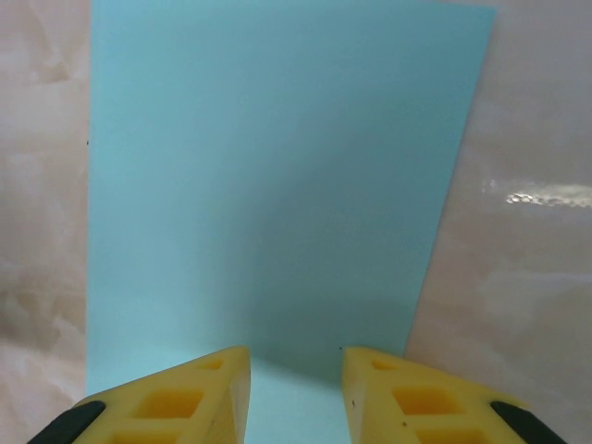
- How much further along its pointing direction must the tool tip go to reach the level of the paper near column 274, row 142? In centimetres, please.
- 1.7 cm
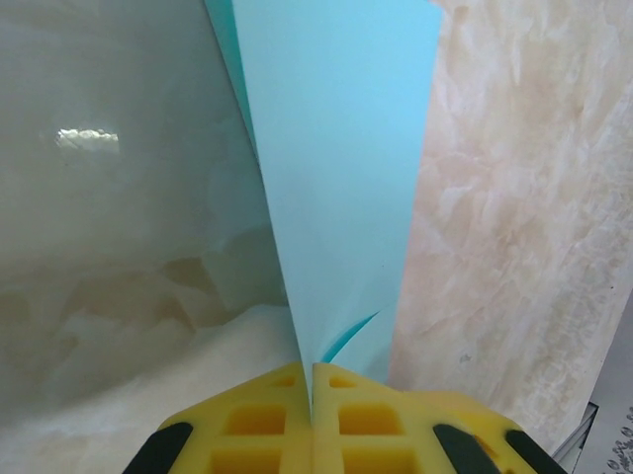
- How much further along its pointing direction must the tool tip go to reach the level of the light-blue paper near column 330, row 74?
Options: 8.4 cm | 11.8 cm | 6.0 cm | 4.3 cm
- 4.3 cm
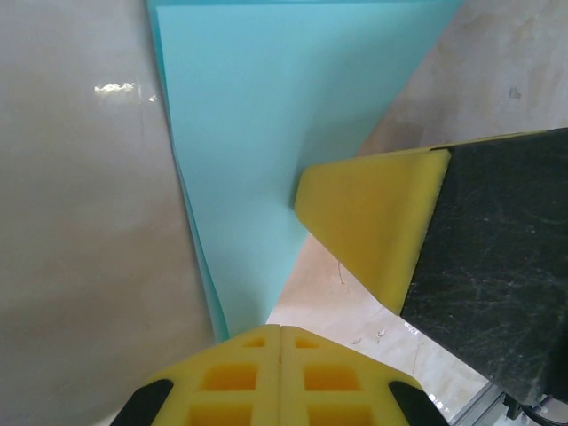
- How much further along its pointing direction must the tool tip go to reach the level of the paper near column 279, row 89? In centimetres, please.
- 2.2 cm
